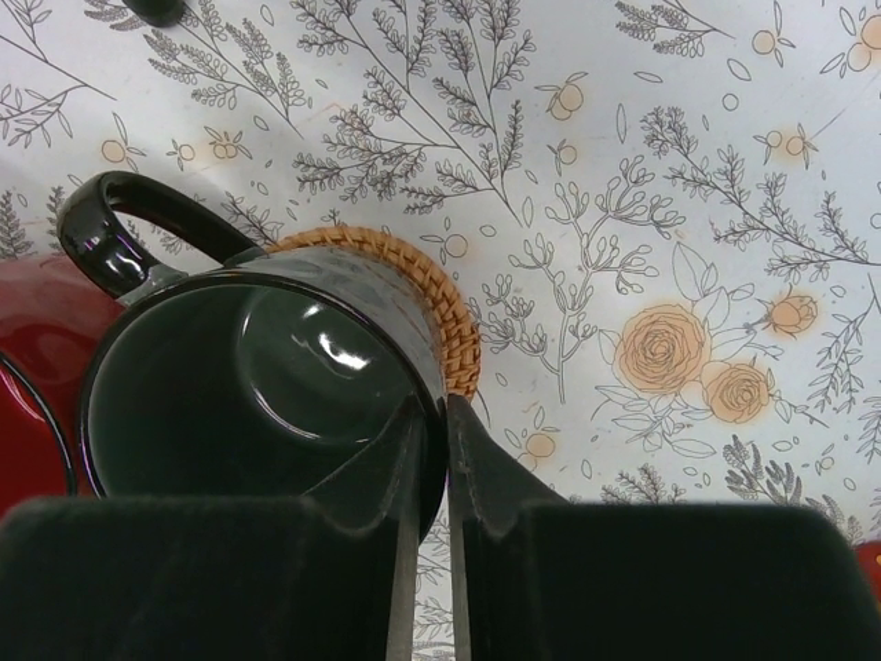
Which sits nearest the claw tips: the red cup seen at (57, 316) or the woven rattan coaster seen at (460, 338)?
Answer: the woven rattan coaster
